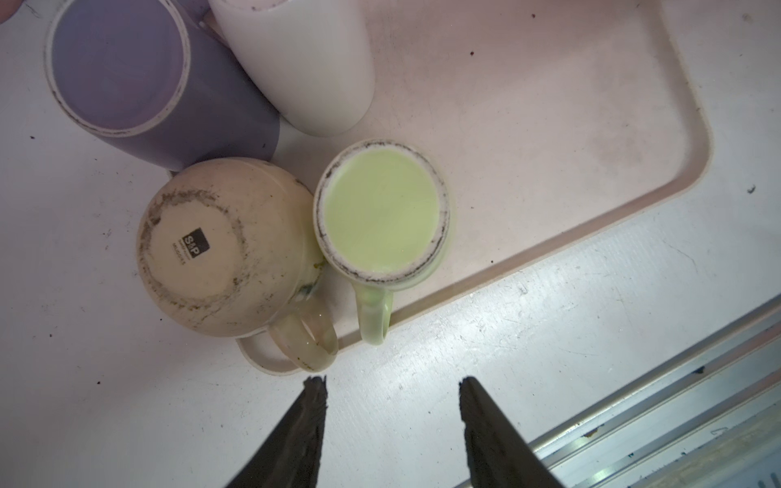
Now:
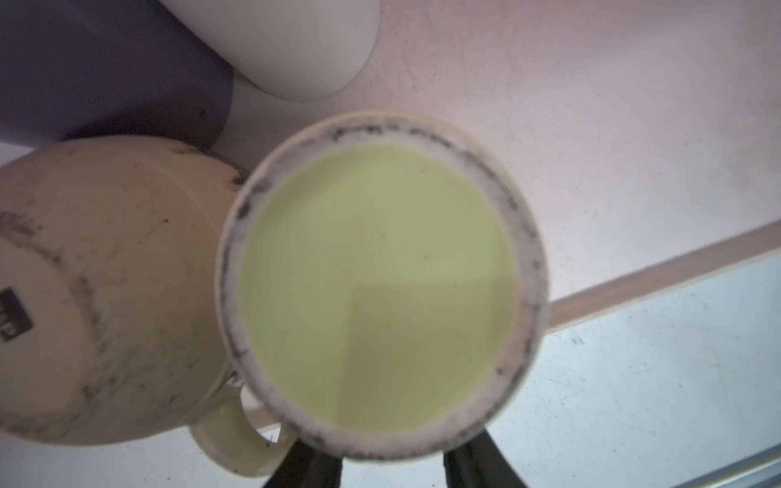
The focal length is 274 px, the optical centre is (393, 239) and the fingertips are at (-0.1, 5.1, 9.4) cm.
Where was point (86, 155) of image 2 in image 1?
[227, 164]
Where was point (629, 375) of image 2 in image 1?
[562, 312]
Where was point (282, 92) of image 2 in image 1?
[314, 130]
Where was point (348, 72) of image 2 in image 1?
[356, 117]
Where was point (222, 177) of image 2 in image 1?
[290, 178]
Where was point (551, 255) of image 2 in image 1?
[498, 228]
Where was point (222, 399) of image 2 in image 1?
[290, 311]
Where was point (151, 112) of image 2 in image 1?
[240, 145]
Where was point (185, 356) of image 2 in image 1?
[280, 268]
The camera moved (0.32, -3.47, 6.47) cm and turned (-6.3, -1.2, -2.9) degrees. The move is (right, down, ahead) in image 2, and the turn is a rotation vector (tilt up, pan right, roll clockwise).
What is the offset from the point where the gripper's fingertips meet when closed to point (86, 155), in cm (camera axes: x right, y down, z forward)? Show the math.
In image 1: (227, 164)
Lens distortion: small
With the camera's turn undone = (227, 164) rotated by (6.3, 1.2, 2.9) degrees = (233, 123)
Parallax in x = 233 - 86 = 147 px
Pixels from centre = 233 - 393 = -160 px
Depth = (focal length · move right - pixels from centre · move ahead) / parallax = (274 · 0.32 - (-160) · 6.47) / 147 = (87.68 - (-1035.2)) / 147 = 1122.88 / 147 = 7.6 cm
Right of the camera ≈ -8.5 cm
Down from the camera ≈ -2.2 cm
From the fingertips = (right, down, depth) - fingertips = (-8.5, -2.2, 7.6) - (-0.1, 5.1, 9.4) = (-8.4, -7.3, -1.8) cm
Is that point where the fingertips would close? no
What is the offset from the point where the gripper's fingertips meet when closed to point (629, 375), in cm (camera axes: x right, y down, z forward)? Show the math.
In image 1: (562, 312)
Lens distortion: small
With the camera's turn undone = (562, 312) rotated by (6.3, 1.2, 2.9) degrees = (563, 290)
Parallax in y = 290 - 375 = -85 px
Pixels from centre = 290 - 239 = 51 px
Depth = (focal length · move down - pixels from centre · move ahead) / parallax = (274 · (-3.47) - 51 · 6.47) / (-85) = (-950.78 - 329.97) / (-85) = -1280.75 / (-85) = 15.1 cm
Right of the camera ≈ 13.1 cm
Down from the camera ≈ 7.1 cm
From the fingertips = (right, down, depth) - fingertips = (13.1, 7.1, 15.1) - (-0.1, 5.1, 9.4) = (13.2, 2.0, 5.7) cm
Is that point where the fingertips would close? no
